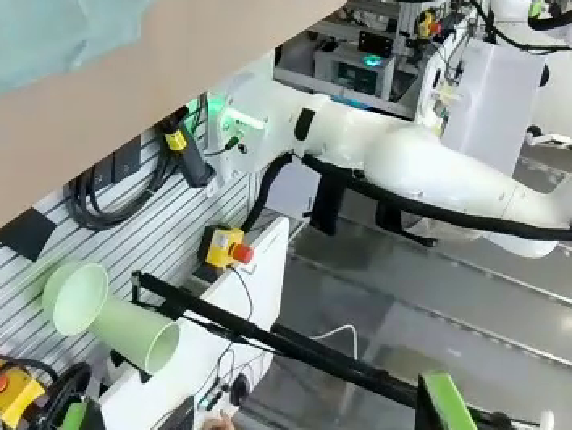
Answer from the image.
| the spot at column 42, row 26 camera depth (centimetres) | 45.3 |
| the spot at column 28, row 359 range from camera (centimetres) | 81.3 |
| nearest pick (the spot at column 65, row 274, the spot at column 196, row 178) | spot at column 65, row 274 |
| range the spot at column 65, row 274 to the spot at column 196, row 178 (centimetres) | 31.1 |
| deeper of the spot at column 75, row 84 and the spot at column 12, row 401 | spot at column 12, row 401 |
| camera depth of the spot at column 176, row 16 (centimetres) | 68.1 |
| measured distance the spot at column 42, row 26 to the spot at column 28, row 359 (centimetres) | 55.7 |
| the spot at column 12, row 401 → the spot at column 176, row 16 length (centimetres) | 57.6 |
